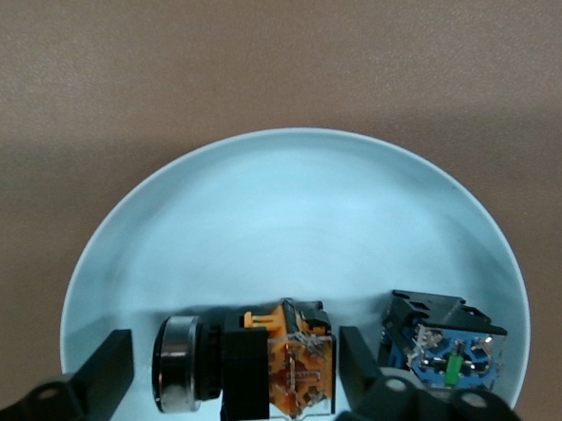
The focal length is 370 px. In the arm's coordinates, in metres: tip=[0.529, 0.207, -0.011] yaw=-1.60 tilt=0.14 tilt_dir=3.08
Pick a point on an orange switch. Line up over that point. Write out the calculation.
Orange switch: at (262, 365)
Where the gripper would land: (237, 337)
Error right in the image ≈ 0.011 m
Error up in the image ≈ 0.010 m (as if seen from straight overhead; perspective puts the point's pixel below the landing spot)
Image right, in the arm's axes = (cos(yaw), sin(yaw)) = (cos(-1.60), sin(-1.60)) = (-0.029, -1.000)
Image up, in the arm's axes = (-sin(yaw), cos(yaw)) = (1.000, -0.029)
Move = error right × image right + error up × image up = 0.011 × (-0.029, -1.000) + 0.010 × (1.000, -0.029) = (0.010, -0.011) m
Goal = tip + move = (0.529, 0.207) + (0.010, -0.011) = (0.539, 0.196) m
Length of the move = √(0.010² + (-0.011)²) = 0.015 m
Lined up already (within 0.02 m)? 0.015 < 0.02, so yes
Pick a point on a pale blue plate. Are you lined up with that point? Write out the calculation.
Pale blue plate: at (277, 213)
Where the gripper would land: (237, 337)
Error right in the image ≈ 0.017 m
Error up in the image ≈ 0.059 m
Image right, in the arm's axes = (cos(yaw), sin(yaw)) = (cos(-1.60), sin(-1.60)) = (-0.029, -1.000)
Image up, in the arm's axes = (-sin(yaw), cos(yaw)) = (1.000, -0.029)
Move = error right × image right + error up × image up = 0.017 × (-0.029, -1.000) + 0.059 × (1.000, -0.029) = (0.059, -0.019) m
Goal = tip + move = (0.529, 0.207) + (0.059, -0.019) = (0.588, 0.188) m
Length of the move = √(0.059² + (-0.019)²) = 0.062 m
Lined up (within 0.02 m)? 0.062 ≥ 0.02, so no
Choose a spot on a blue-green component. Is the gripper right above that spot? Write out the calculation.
Blue-green component: at (448, 351)
Where the gripper would land: (237, 337)
Error right in the image ≈ 0.080 m
Error up in the image ≈ 0.012 m (as if seen from straight overhead; perspective puts the point's pixel below the landing spot)
Image right, in the arm's axes = (cos(yaw), sin(yaw)) = (cos(-1.60), sin(-1.60)) = (-0.029, -1.000)
Image up, in the arm's axes = (-sin(yaw), cos(yaw)) = (1.000, -0.029)
Move = error right × image right + error up × image up = 0.080 × (-0.029, -1.000) + 0.012 × (1.000, -0.029) = (0.010, -0.080) m
Goal = tip + move = (0.529, 0.207) + (0.010, -0.080) = (0.539, 0.127) m
Length of the move = √(0.010² + (-0.080)²) = 0.081 m
Lined up (within 0.02 m)? 0.081 ≥ 0.02, so no
